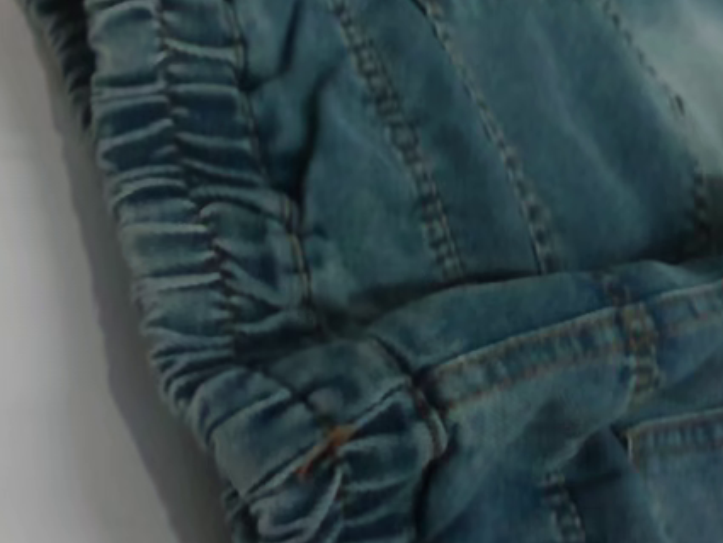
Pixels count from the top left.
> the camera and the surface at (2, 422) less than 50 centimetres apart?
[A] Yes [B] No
A
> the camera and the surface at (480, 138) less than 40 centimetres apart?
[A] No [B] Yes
B
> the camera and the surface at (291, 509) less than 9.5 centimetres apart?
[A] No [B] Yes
A
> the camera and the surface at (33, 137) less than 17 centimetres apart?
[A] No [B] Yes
A
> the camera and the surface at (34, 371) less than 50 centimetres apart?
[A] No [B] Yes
B
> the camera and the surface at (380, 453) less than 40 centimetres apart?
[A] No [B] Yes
B
